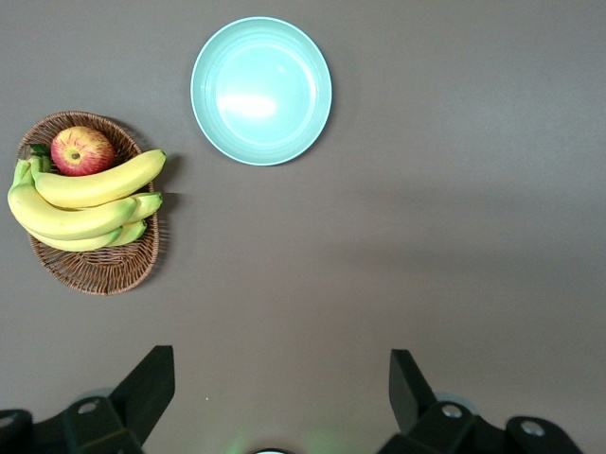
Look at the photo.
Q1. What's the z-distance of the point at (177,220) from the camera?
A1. The point at (177,220) lies at roughly 581 millimetres from the camera.

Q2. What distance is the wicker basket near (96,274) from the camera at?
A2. Measured from the camera, the wicker basket near (96,274) is 587 millimetres away.

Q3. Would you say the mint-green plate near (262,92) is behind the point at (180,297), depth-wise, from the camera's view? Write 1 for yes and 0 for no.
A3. 0

